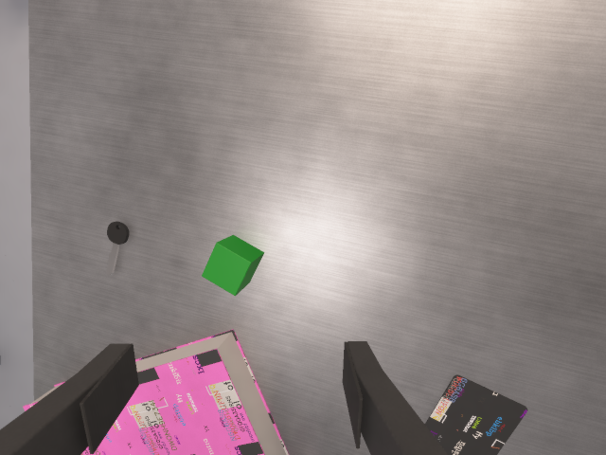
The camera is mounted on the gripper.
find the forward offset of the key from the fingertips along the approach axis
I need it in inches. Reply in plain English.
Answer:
Depth-wise, along the approach, the key lies in front of the fingers by 5.3 inches.
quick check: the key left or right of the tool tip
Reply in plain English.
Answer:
With the gripper as reference, the key sits to the left.
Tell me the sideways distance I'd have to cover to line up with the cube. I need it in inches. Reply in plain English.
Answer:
The left/right gap between the gripper fingers and the cube measures 0.7 inches left.
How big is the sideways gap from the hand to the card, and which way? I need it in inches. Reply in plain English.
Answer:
Centering the tool tip on the card calls for a sideways translation of 6.2 inches right.
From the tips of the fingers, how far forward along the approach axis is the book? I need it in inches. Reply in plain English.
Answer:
The remaining forward travel before the fingers are even with the book is 3.1 inches.
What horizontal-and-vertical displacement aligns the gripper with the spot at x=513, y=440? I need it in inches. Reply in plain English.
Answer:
The horizontal and vertical correction to target the spot at x=513, y=440 is 7.3 inches right and 4.4 inches down.
